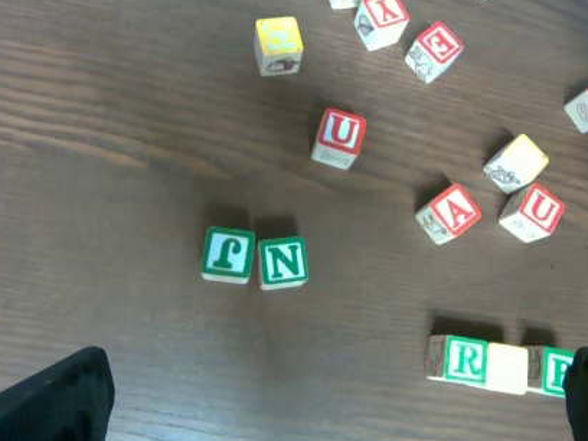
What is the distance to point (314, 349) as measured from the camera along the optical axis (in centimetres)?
32.0

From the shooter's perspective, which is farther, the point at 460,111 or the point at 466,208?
the point at 460,111

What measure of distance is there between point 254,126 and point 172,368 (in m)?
0.178

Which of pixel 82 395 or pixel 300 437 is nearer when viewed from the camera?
pixel 82 395

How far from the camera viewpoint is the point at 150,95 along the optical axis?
0.351 m

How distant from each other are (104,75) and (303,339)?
238 mm

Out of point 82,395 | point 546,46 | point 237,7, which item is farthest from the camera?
point 546,46

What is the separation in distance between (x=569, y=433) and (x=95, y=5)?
18.74 inches

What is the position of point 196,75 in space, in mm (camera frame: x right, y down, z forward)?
(-73, -110, 359)

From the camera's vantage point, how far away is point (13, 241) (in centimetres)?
31.5

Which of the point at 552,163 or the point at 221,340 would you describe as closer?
the point at 221,340

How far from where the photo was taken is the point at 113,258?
0.320 metres

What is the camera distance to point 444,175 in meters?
0.364

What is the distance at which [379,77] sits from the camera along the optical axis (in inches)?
14.91

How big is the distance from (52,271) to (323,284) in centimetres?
17.7

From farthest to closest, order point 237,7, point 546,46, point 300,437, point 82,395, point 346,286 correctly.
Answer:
point 546,46
point 237,7
point 346,286
point 300,437
point 82,395

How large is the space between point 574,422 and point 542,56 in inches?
16.23

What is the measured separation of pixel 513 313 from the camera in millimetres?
343

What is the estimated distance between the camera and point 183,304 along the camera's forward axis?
317 mm

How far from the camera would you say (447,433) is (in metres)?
0.316

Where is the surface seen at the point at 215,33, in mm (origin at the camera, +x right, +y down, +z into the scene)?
(-61, -147, 370)

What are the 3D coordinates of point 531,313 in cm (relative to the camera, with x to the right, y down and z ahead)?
(18.2, 7.1, 34.5)

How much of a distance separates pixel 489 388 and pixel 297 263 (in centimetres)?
15.0
